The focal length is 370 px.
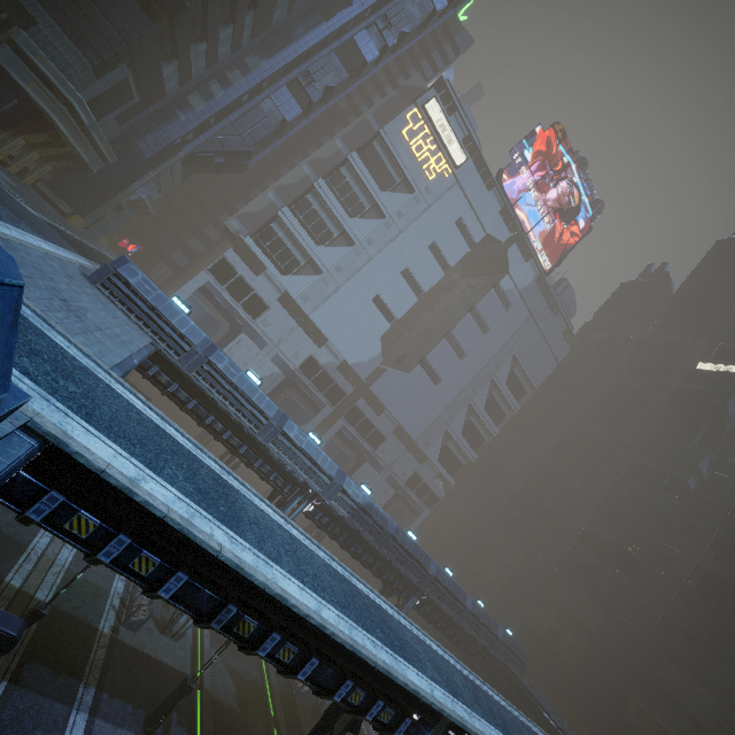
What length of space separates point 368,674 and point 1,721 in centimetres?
1438

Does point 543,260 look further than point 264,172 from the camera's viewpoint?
Yes

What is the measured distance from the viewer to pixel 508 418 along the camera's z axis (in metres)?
69.4

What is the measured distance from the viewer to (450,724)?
36.3 feet

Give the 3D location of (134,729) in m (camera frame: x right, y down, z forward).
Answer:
(-10.38, 16.18, 16.41)

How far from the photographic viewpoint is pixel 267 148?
42594mm

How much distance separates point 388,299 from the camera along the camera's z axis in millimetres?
52594

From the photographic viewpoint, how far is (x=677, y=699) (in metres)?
35.6

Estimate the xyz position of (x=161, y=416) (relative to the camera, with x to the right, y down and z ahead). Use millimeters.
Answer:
(-5793, 1372, 10328)

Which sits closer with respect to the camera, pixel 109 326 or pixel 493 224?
pixel 109 326

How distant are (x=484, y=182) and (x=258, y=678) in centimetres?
6658

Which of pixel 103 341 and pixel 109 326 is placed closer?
pixel 103 341

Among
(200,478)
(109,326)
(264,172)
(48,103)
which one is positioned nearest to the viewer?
(200,478)

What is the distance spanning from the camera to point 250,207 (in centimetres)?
4631

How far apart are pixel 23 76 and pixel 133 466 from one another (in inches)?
1126

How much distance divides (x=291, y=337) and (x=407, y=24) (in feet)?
128

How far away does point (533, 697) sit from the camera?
30875 millimetres

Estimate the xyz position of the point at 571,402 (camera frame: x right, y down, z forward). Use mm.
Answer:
(39105, 6720, 70500)

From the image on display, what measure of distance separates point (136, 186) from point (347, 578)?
38407 millimetres

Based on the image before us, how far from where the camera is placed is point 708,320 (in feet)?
212

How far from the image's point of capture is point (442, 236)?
5472 cm

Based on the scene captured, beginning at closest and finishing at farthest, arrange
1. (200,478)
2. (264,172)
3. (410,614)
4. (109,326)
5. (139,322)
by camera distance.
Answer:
(200,478), (109,326), (139,322), (410,614), (264,172)

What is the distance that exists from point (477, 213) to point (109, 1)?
4712 cm
